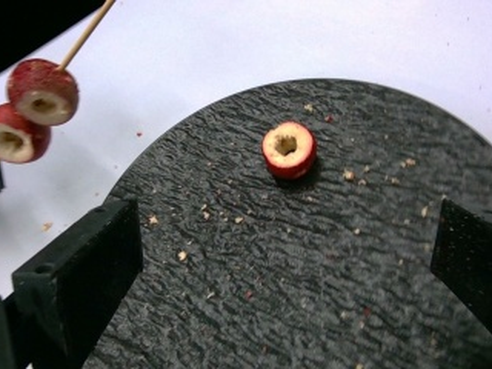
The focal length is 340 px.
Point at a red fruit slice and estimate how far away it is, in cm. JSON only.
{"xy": [42, 86], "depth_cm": 15.4}
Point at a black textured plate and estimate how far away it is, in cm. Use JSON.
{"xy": [286, 282], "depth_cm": 15.3}
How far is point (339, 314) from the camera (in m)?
0.14
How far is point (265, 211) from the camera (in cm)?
17.7
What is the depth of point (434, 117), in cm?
16.7
